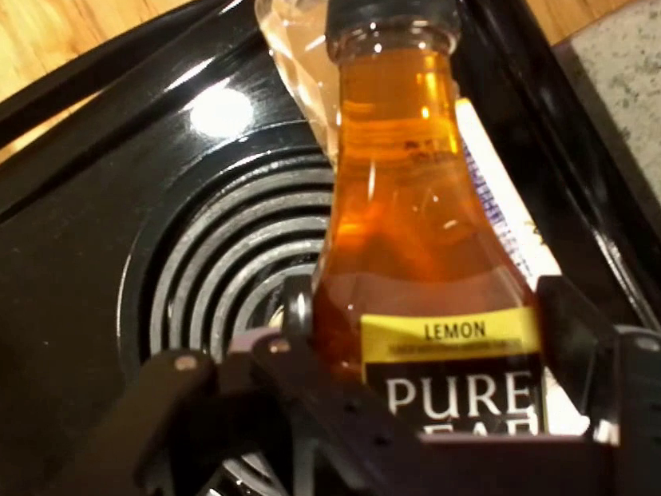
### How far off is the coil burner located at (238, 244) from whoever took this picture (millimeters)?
299 mm

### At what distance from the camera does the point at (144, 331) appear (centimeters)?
32.0 cm

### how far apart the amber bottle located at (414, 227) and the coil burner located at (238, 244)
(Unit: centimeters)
16.1 cm

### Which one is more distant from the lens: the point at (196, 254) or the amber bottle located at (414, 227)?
the point at (196, 254)

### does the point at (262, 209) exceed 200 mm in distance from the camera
yes

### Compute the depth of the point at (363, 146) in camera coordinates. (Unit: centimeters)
16.3 cm

